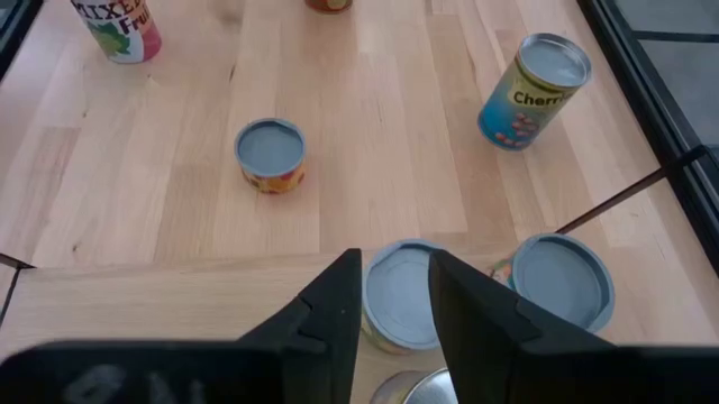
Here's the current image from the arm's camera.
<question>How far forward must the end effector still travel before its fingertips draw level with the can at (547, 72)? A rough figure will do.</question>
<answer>~0.24 metres</answer>
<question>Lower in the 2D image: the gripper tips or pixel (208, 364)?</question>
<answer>Pixel (208, 364)</answer>
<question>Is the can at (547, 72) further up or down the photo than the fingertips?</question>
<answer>Up</answer>
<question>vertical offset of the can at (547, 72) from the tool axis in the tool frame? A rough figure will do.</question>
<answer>Up 0.05 metres</answer>
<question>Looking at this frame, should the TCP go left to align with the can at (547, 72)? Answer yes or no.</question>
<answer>No</answer>
